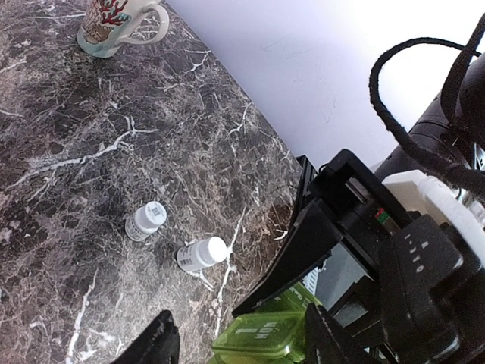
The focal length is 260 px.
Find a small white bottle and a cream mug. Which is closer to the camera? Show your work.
Small white bottle: pixel (148, 218), depth ~ 24.2 cm
Cream mug: pixel (110, 22), depth ~ 27.5 cm
Compare the depths: 24.2 < 27.5
Closer to the camera: small white bottle
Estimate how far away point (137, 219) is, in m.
0.248
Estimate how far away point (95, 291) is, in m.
0.213
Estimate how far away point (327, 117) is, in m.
0.703
